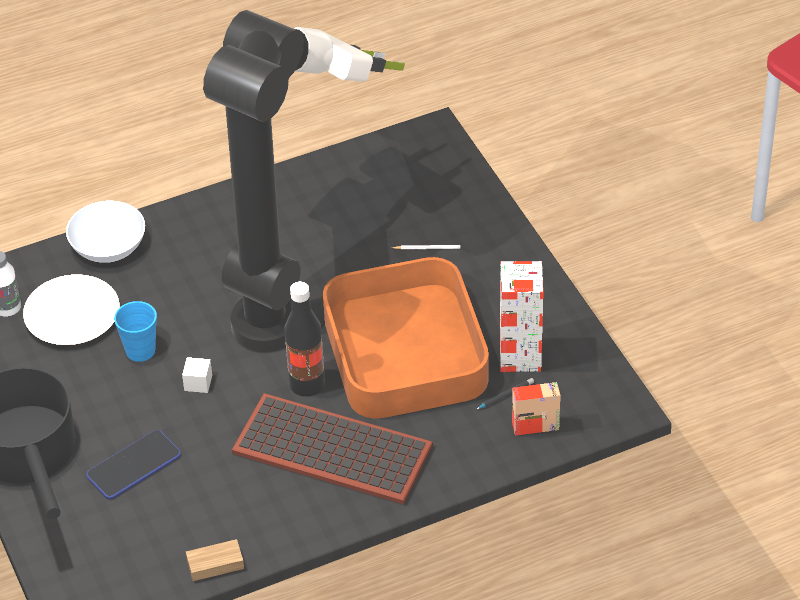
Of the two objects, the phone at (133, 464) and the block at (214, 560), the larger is the phone.
